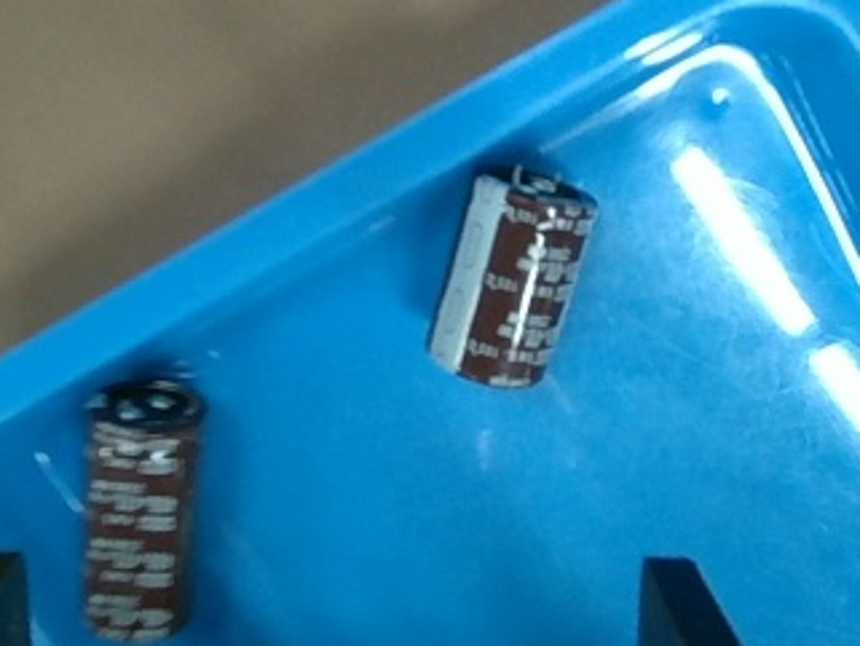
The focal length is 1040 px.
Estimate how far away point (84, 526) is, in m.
0.257
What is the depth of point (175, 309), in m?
0.235
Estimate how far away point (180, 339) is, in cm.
26.8
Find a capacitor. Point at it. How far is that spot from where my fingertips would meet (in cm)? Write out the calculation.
Where the fingertips would meet: at (334, 613), depth ≈ 16.4 cm
Capacitor: at (531, 221), depth ≈ 22.9 cm
Ahead = object depth − fingertip depth = 22.9 − 16.4 = 6.5 cm
Right of the fingertips ≈ 3.9 cm
Down from the fingertips ≈ -6.2 cm
Straight-line distance = √(ahead² + right² + down²) = √(6.5² + 3.9² + (-6.2)²) = 9.8 cm
